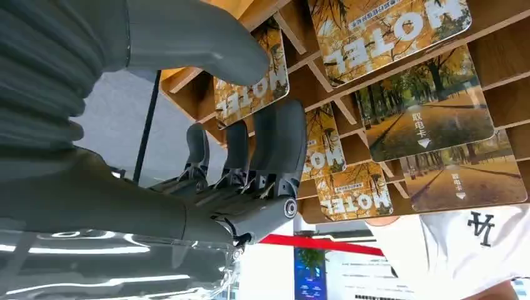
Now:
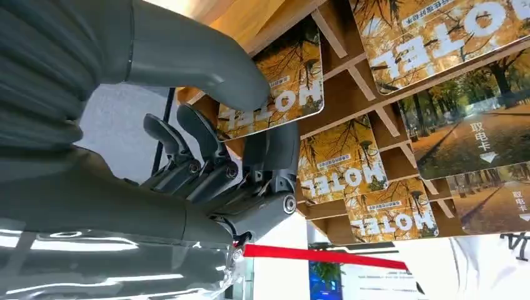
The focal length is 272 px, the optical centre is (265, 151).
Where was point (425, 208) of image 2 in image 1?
[382, 189]
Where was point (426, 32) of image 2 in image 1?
[366, 35]
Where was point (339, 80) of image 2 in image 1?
[302, 74]
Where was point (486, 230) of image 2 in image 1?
[430, 207]
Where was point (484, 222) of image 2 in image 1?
[429, 201]
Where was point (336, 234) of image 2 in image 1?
[310, 214]
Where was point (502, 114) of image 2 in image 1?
[435, 106]
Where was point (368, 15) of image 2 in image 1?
[323, 18]
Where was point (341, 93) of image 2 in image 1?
[307, 85]
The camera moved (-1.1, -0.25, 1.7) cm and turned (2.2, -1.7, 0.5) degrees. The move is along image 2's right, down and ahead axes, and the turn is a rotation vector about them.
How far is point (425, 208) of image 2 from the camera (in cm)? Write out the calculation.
Match in image 1: (382, 189)
Lens distortion: small
Without the rotation = (382, 189) rotated by (-2.2, 1.7, -0.5) degrees = (393, 199)
Shift in x = 393 − 425 = -32 px
Pixels from centre = 393 − 265 = 128 px
Depth = (focal length × move right − pixels from centre × move ahead) ÷ shift = (272 × (-1.1) − 128 × 1.7) ÷ (-32) = (-299.2 − 217.6) ÷ (-32) = -516.8 ÷ (-32) = 16.1 cm
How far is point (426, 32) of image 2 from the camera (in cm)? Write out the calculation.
Match in image 1: (366, 35)
Lens distortion: small
Without the rotation = (366, 35) rotated by (-2.2, 1.7, -0.5) degrees = (373, 45)
Shift in x = 373 − 426 = -53 px
Pixels from centre = 373 − 265 = 108 px
Depth = (focal length × move right − pixels from centre × move ahead) ÷ shift = (272 × (-1.1) − 108 × 1.7) ÷ (-53) = (-299.2 − 183.6) ÷ (-53) = -482.8 ÷ (-53) = 9.1 cm
